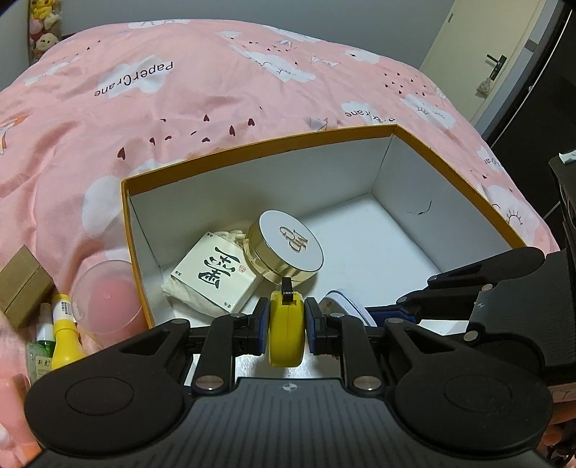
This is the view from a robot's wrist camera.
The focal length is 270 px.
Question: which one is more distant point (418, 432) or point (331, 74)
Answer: point (331, 74)

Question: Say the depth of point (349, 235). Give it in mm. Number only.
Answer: 310

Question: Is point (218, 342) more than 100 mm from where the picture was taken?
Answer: nope

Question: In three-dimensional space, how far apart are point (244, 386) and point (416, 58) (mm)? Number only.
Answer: 2801

